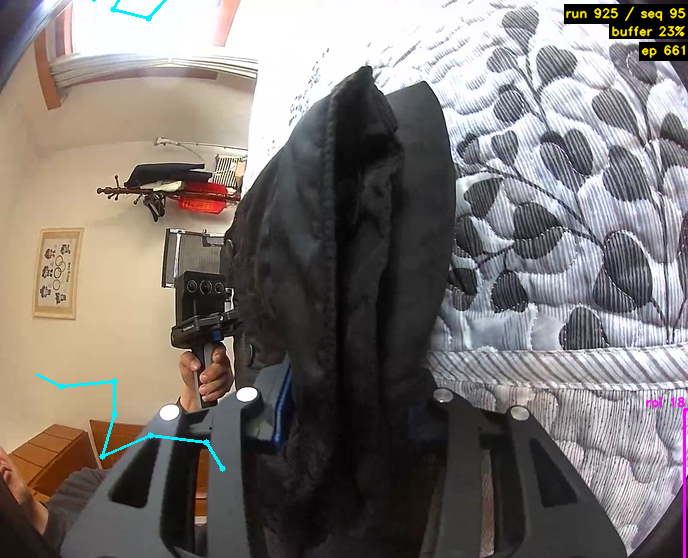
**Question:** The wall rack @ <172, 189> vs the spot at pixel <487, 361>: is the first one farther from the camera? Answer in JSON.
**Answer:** {"result": true}

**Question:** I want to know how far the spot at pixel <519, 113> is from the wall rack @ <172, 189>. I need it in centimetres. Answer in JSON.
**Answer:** {"result_cm": 241.6}

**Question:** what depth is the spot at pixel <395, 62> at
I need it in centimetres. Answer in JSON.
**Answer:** {"result_cm": 17.4}

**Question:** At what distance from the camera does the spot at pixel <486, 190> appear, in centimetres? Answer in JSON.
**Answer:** {"result_cm": 11.7}

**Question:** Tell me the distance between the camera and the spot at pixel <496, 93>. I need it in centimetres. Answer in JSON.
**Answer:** {"result_cm": 9.9}

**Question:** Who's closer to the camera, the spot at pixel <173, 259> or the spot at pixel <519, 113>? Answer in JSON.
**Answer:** {"result": "spot at pixel <519, 113>"}

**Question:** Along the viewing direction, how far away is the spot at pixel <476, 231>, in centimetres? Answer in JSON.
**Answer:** {"result_cm": 12.2}

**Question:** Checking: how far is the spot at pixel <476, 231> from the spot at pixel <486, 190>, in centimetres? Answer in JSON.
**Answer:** {"result_cm": 2.3}

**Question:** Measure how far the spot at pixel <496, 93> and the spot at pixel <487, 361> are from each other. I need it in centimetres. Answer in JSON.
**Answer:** {"result_cm": 14.6}

